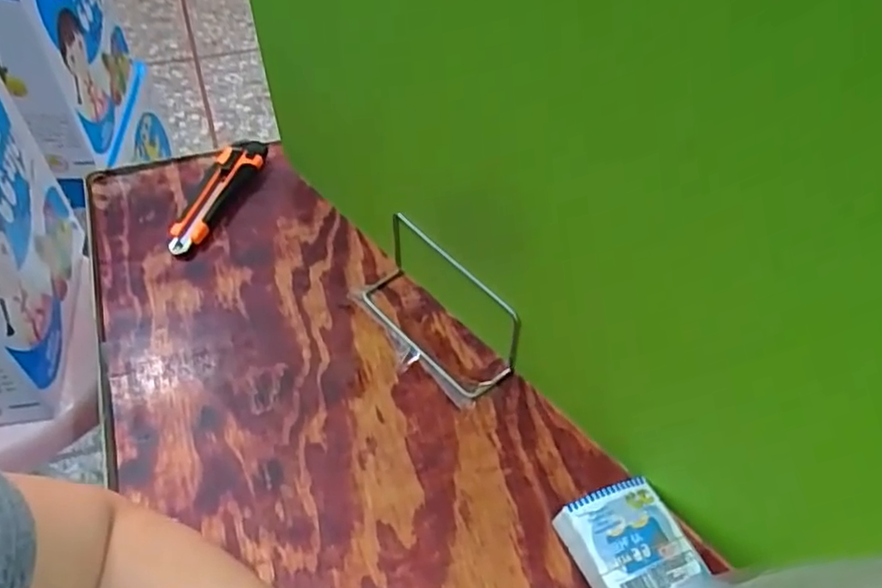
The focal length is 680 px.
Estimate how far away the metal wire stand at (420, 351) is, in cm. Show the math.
Endpoints: (396, 212), (470, 405)
True span: about 16.9 cm
Span in the image = sqrt((470 - 396)^2 + (405 - 212)^2) = 207 px
Distance = focal length * true span / span in the image = 680 * 16.9 / 207 = 55.5 cm
